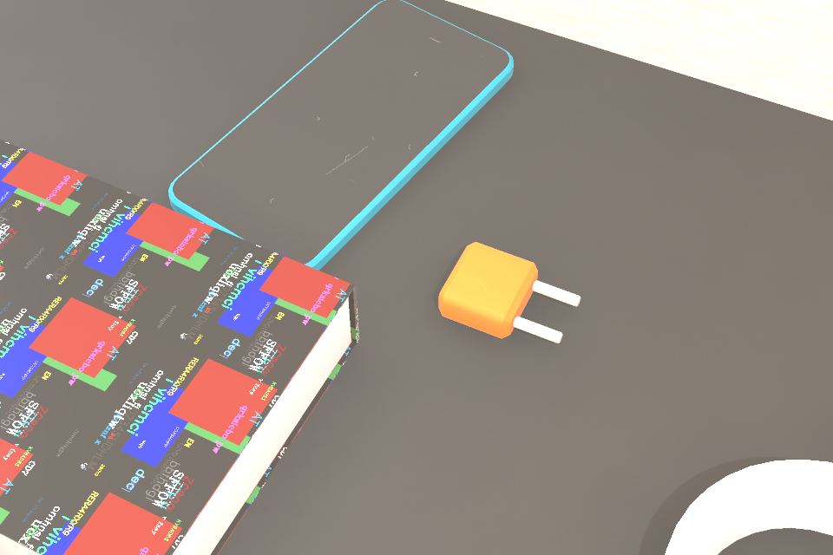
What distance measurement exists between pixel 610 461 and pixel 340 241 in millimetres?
138

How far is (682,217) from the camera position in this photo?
520 mm

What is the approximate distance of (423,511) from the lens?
1.437ft

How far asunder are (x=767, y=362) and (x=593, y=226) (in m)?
0.09

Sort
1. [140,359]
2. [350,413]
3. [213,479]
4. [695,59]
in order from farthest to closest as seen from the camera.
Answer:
[695,59] > [350,413] > [140,359] > [213,479]

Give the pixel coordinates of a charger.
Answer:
[496, 293]

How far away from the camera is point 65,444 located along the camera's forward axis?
1.358ft

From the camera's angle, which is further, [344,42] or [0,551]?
[344,42]

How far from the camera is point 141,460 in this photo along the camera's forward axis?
1.345 feet

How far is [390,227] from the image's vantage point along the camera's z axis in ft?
1.70

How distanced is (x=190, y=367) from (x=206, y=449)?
3.3 cm

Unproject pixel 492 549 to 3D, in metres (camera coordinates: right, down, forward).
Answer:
(0.026, 0.092, 0.429)

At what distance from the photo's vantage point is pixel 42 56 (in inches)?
22.82

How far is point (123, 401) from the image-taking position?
424 millimetres

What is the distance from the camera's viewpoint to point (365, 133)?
1.765ft

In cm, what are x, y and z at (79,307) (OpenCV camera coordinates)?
(-11.9, 1.1, 44.8)

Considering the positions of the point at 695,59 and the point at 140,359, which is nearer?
the point at 140,359

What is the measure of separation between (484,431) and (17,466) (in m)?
0.16
